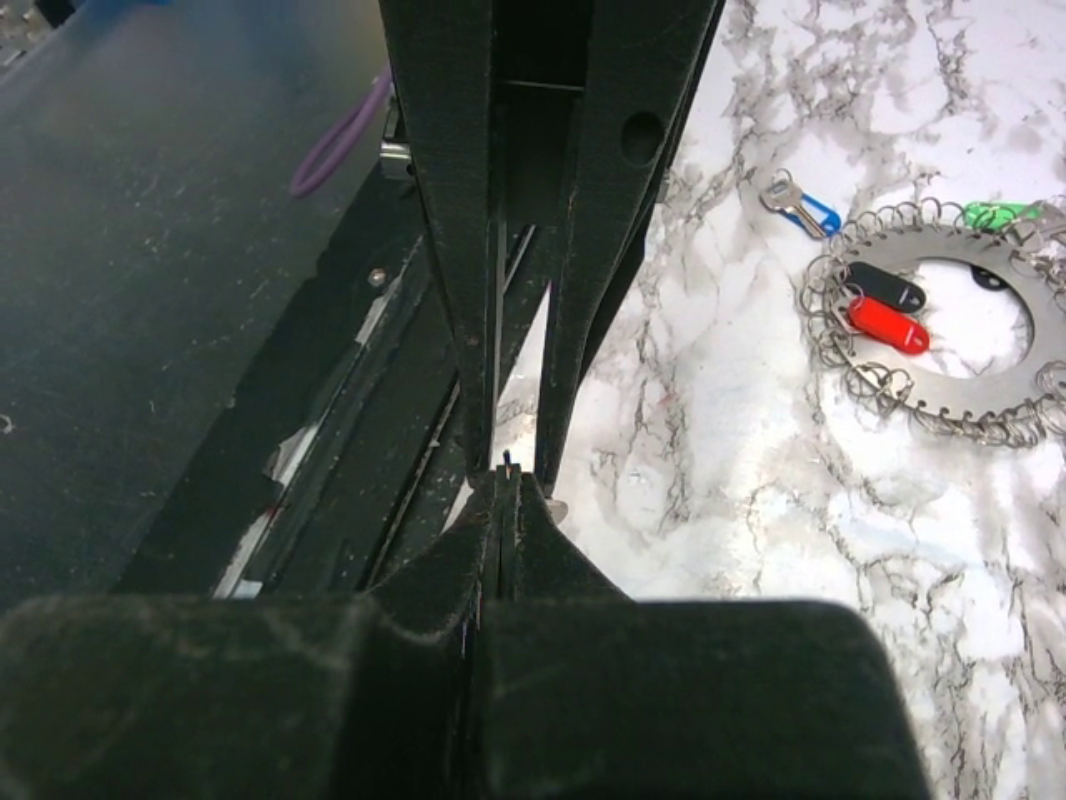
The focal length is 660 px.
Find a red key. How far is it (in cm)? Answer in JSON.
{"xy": [890, 325], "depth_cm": 36.8}
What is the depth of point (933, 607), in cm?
30.2
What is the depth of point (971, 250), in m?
0.394
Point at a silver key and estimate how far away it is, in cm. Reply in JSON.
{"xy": [783, 195], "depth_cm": 43.0}
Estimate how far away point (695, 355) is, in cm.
37.8
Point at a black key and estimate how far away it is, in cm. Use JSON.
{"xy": [878, 284], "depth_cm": 38.1}
